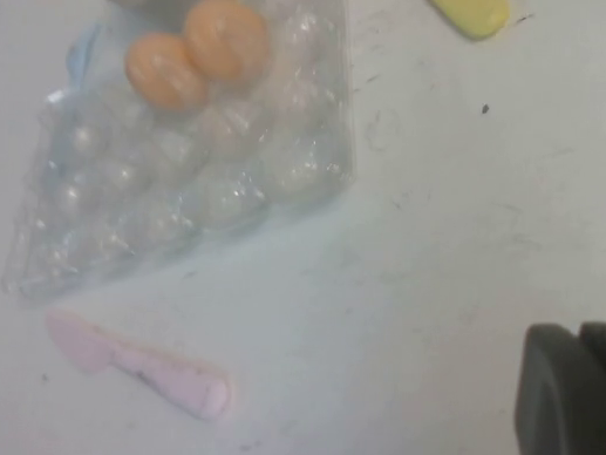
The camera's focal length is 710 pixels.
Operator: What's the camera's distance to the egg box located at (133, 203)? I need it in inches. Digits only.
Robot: 18
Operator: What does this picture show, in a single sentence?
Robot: It shows a robot gripper's view of a white surface holding a clear egg tray with two brown eggs, a pink utensil-like object and part of a yellow object.
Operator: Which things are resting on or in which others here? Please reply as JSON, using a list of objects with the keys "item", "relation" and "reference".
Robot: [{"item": "two brown eggs", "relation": "in", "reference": "clear plastic tray"}, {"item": "clear plastic tray", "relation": "on", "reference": "white surface"}, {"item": "pink utensil-like object", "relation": "on", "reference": "white surface"}]
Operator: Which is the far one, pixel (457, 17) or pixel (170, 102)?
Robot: pixel (170, 102)
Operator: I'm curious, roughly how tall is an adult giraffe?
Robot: An adult giraffe is usually about 4.5 to 5.5 metres tall.
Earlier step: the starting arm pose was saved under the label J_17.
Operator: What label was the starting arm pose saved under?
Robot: J_17
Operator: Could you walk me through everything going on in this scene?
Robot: A clear plastic egg tray with two brown eggs at its upper end rests on a scuffed white surface. Below it lies a pink utensil-like object, and part of something yellow shows at the top edge. Dark gripper fingers poke in at the lower right.
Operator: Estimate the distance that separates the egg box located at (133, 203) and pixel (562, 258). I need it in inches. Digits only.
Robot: 11
